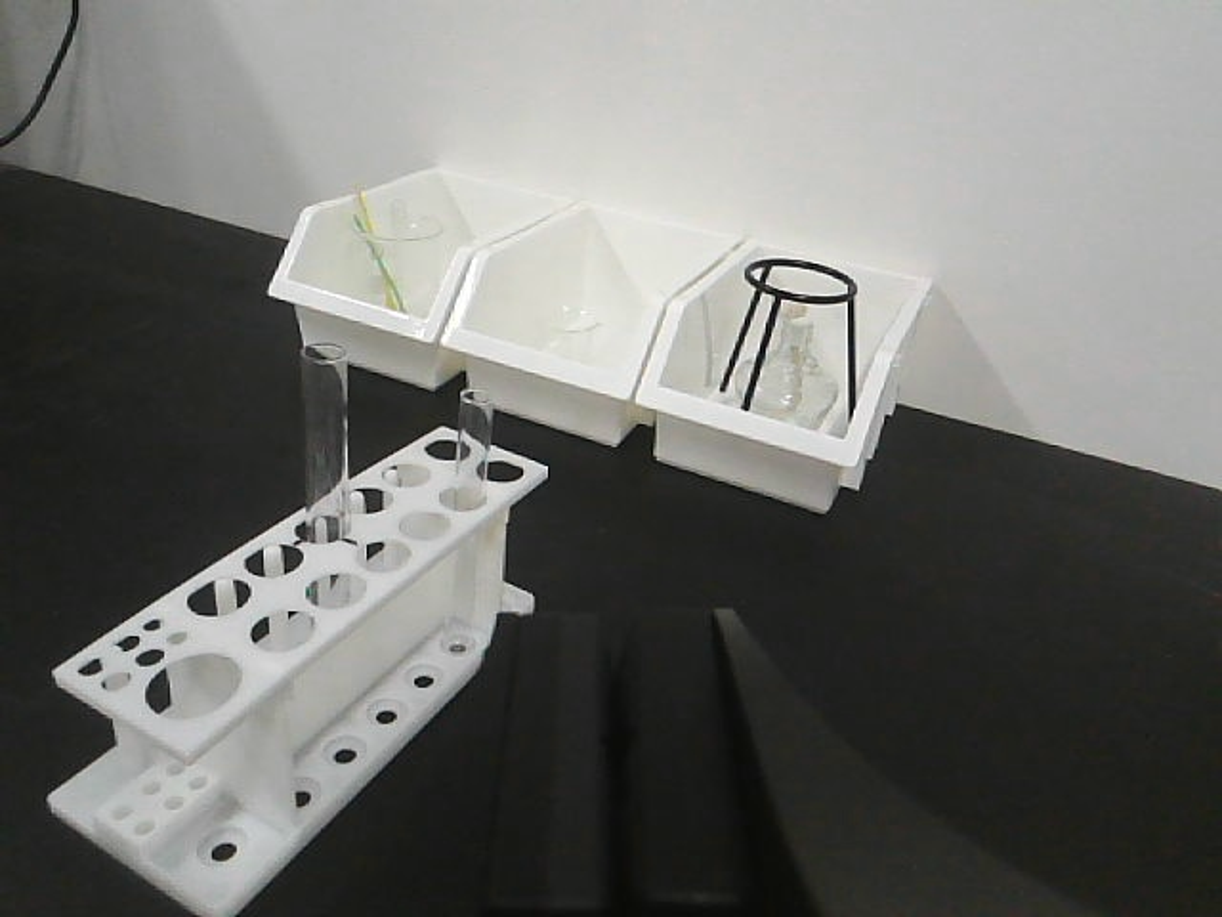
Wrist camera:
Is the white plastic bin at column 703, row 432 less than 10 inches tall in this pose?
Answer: Yes.
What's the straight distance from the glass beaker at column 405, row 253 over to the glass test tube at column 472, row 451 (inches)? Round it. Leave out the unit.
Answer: 17
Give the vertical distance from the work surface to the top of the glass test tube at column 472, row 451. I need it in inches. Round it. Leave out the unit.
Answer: 6
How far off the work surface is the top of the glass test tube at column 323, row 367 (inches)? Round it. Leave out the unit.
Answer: 7
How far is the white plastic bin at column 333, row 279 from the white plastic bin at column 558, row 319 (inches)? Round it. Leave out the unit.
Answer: 8
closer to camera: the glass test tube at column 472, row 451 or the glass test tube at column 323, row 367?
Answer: glass test tube at column 323, row 367
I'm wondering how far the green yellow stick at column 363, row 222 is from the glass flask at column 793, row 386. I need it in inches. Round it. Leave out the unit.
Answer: 15
